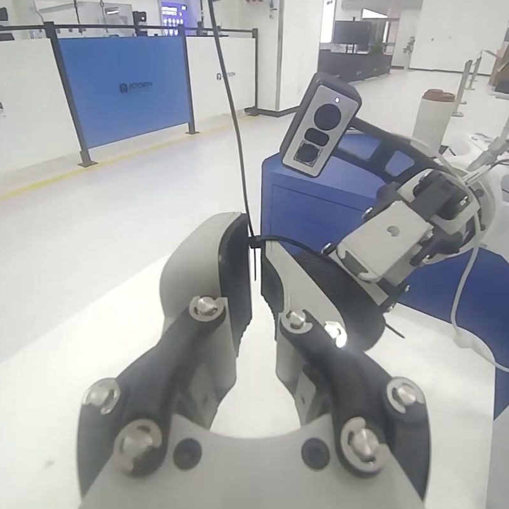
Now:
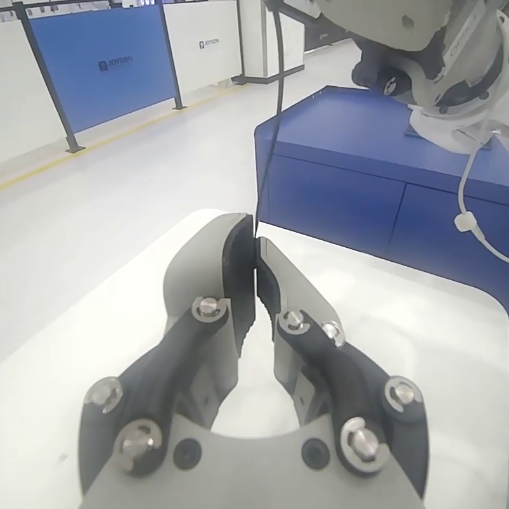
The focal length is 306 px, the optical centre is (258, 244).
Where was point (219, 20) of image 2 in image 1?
[237, 55]
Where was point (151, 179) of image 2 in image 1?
[158, 198]
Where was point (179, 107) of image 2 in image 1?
[192, 132]
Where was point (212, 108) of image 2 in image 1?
[224, 135]
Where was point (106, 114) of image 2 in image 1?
[121, 133]
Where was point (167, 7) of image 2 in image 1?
[189, 39]
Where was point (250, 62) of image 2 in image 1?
[263, 96]
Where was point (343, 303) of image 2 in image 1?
hidden
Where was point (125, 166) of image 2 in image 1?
[134, 183]
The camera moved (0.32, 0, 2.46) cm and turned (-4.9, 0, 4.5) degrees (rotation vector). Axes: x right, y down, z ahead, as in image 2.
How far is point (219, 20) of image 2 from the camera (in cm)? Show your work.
In image 1: (237, 55)
Lens distortion: too large to triangulate
Estimated depth ≈ 367.3 cm
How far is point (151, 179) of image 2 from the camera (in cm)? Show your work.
In image 1: (158, 198)
Lens distortion: small
Corrected for the turn = (158, 198) rotated by (4.9, 0, -4.5) degrees = (152, 179)
Shift in x = 152 − 151 = 1 px, too small to triangulate
Estimated depth ≈ 227.5 cm
